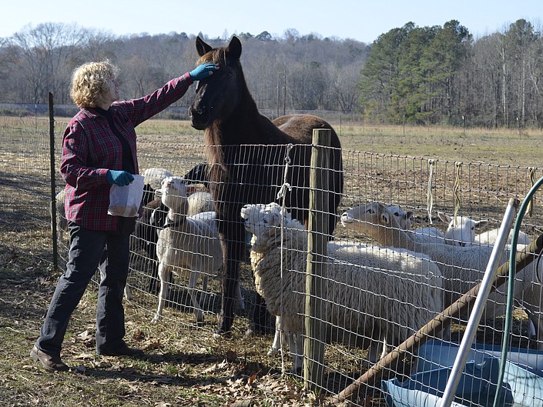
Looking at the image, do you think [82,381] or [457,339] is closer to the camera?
[82,381]

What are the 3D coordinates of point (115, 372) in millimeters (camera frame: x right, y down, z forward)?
(-1335, 1454, 5580)

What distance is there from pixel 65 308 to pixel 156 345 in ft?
3.51

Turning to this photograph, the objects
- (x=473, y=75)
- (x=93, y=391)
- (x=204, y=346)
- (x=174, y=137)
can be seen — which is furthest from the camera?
(x=473, y=75)

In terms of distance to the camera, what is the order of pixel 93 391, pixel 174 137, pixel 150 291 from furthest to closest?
1. pixel 174 137
2. pixel 150 291
3. pixel 93 391

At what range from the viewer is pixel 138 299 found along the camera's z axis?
7798 millimetres

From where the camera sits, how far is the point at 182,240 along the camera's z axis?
7.11 meters

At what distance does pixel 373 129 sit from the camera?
53674mm

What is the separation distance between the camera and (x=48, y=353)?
5530 millimetres

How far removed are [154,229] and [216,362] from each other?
2.64 m

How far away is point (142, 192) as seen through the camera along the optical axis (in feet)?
18.4

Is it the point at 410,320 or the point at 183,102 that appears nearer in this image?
the point at 410,320

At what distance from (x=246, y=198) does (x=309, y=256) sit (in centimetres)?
159

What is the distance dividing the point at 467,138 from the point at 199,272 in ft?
128

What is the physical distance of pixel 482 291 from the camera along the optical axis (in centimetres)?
342

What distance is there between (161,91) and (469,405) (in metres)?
3.81

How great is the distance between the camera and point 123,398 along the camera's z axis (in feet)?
16.6

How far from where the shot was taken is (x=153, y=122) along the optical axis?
52.6 metres

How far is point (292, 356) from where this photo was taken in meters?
5.55

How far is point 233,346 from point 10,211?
25.9 feet

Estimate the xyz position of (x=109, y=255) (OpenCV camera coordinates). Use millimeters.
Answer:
(-1448, 462, 5821)

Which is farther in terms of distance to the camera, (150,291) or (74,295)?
(150,291)

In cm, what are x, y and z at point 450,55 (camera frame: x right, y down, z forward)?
(2128, -1771, 7824)
